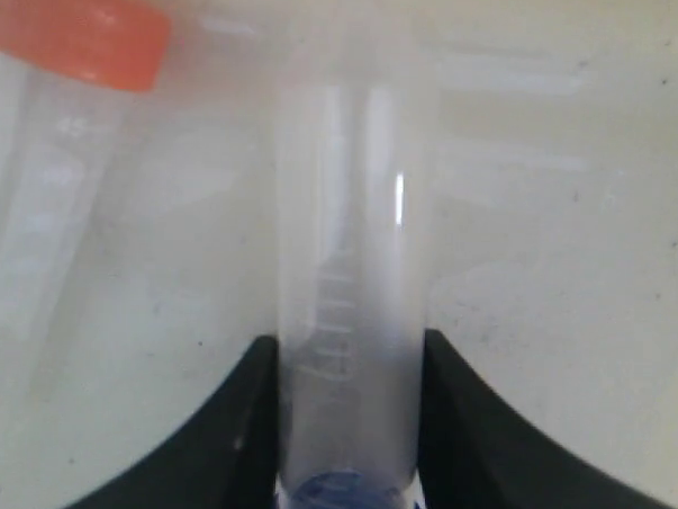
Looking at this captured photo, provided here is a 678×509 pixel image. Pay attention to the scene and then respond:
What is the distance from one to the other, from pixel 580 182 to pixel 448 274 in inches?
1.32

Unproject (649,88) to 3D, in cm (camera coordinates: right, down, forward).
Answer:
(6.1, -3.3, 10.9)

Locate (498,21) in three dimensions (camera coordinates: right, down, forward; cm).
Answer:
(3.0, -4.4, 10.3)

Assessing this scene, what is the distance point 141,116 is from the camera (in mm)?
108

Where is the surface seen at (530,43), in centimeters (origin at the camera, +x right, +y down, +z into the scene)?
(3.7, -4.0, 10.4)

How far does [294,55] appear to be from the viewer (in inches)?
4.18

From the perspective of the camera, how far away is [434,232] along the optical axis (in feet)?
0.391

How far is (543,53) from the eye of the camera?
0.345 ft

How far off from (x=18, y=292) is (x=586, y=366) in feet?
0.422

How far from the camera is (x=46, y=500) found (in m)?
0.143

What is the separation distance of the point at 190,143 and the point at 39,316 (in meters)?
0.052

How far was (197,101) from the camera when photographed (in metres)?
0.108

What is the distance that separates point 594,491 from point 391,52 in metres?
0.079

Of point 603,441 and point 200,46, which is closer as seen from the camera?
point 200,46

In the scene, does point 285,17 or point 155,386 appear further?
point 155,386

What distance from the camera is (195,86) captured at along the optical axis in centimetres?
10.7

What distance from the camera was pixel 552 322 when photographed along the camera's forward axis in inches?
5.05

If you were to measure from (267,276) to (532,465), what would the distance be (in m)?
0.069

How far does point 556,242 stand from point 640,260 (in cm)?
2.0

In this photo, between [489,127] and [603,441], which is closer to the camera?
[489,127]

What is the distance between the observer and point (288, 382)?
0.103 meters
